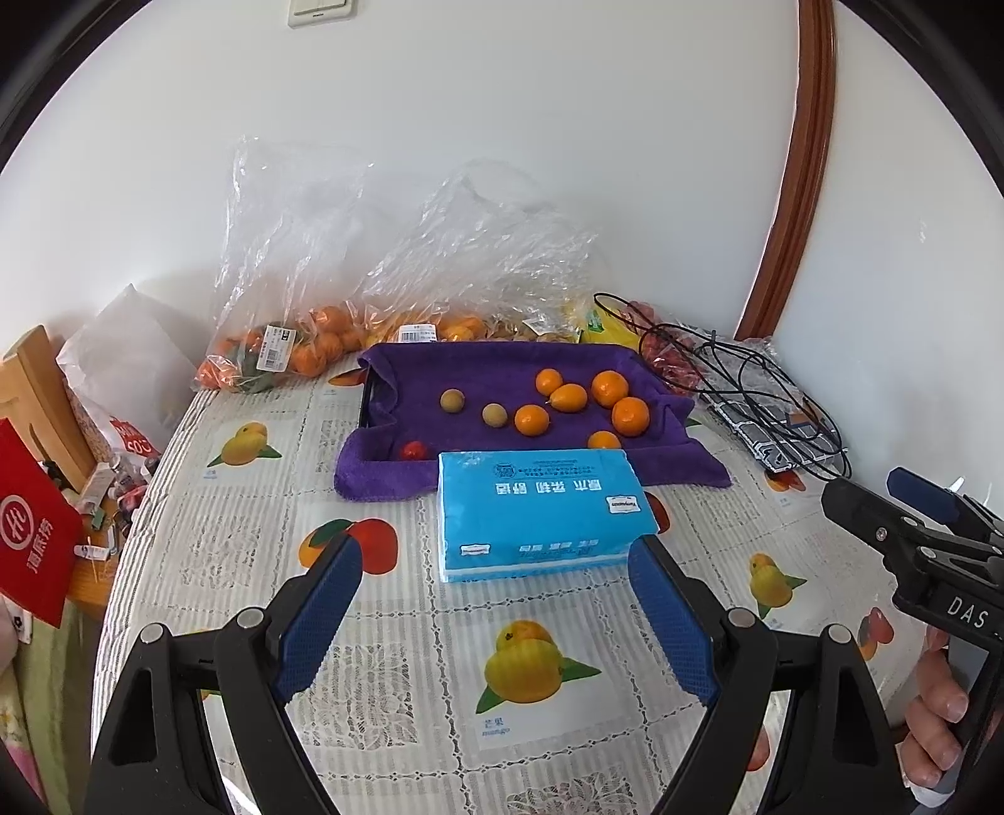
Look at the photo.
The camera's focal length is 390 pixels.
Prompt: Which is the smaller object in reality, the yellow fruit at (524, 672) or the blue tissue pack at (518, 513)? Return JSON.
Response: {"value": "yellow fruit"}

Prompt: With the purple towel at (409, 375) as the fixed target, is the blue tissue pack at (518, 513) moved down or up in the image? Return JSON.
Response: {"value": "up"}

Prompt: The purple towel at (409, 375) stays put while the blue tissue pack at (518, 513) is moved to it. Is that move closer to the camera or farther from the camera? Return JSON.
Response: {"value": "farther"}

